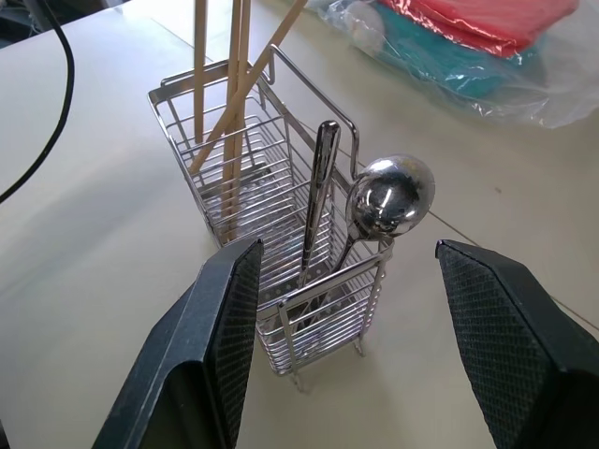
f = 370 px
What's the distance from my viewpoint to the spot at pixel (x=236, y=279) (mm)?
74 millimetres
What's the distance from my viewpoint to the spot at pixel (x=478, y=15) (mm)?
440 millimetres
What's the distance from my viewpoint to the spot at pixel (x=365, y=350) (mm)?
278 millimetres
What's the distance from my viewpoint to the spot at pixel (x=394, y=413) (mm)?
248 millimetres
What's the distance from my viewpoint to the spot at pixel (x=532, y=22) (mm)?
448 millimetres
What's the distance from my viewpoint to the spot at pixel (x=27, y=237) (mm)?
374 millimetres
